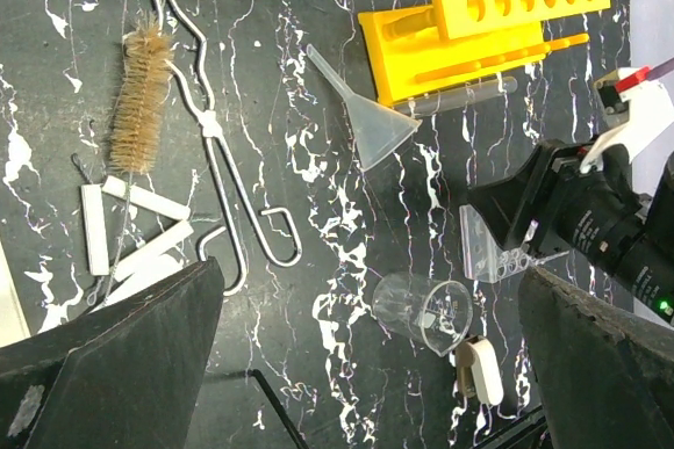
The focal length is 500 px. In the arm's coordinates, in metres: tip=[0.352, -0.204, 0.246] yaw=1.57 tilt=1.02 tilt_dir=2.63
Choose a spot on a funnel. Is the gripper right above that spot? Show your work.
Funnel: at (381, 127)
Spot straight below the gripper: (152, 228)
Offset right in the image ≈ 0.181 m
Offset up in the image ≈ 0.079 m
Image right, in the arm's axes = (cos(yaw), sin(yaw)) = (cos(1.57), sin(1.57)) = (0.001, 1.000)
Image up, in the arm's axes = (-sin(yaw), cos(yaw)) = (-1.000, 0.001)
Move = offset right × image right + offset up × image up = 0.181 × (0.001, 1.000) + 0.079 × (-1.000, 0.001) = (-0.079, 0.181) m
Goal = tip + move = (0.352, -0.204) + (-0.079, 0.181) = (0.273, -0.023) m
Length of the move = √((-0.079)² + 0.181²) = 0.197 m
Lined up (within 0.02 m)? 0.197 ≥ 0.02, so no
